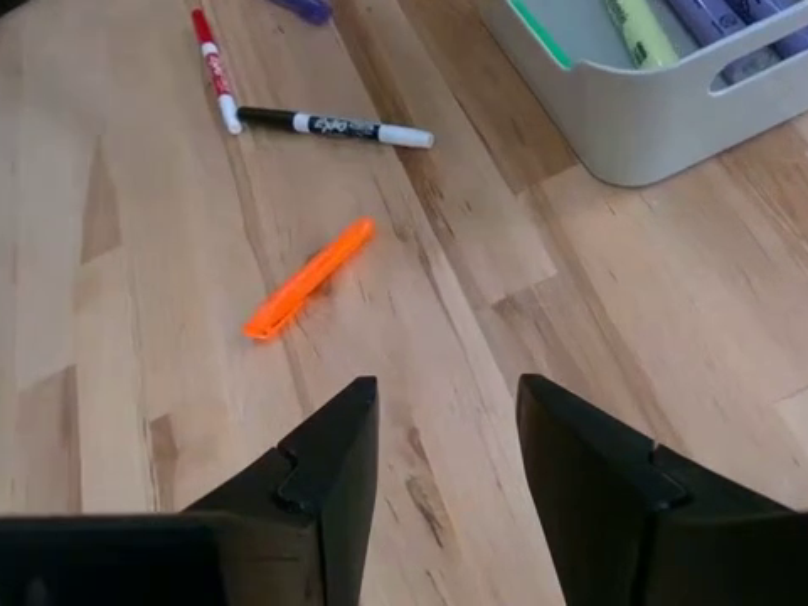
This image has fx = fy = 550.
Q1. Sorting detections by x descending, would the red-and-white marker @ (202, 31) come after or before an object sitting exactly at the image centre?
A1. after

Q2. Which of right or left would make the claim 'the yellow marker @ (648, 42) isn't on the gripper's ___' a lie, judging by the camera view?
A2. right

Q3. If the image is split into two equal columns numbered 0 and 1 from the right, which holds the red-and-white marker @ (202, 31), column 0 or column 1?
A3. column 1

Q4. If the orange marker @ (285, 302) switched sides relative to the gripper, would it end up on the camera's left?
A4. no

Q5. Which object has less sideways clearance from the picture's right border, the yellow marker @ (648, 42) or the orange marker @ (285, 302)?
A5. the yellow marker

